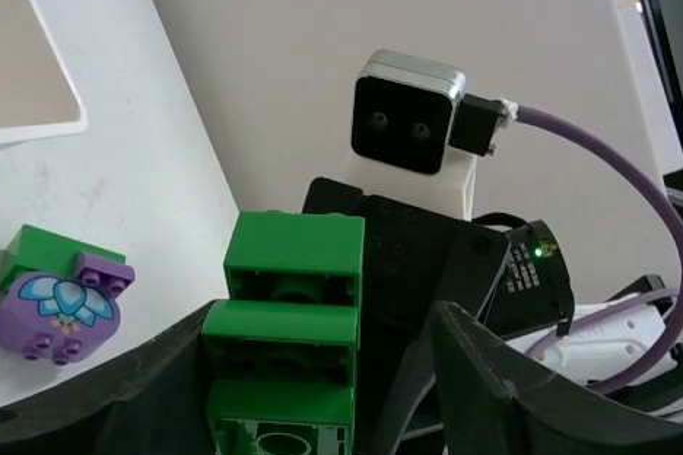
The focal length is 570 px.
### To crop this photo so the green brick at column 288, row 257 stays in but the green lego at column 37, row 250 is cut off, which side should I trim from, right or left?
Left.

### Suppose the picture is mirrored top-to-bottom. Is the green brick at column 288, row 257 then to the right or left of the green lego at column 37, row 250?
Right.

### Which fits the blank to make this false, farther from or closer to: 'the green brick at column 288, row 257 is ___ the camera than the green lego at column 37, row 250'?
Farther from.

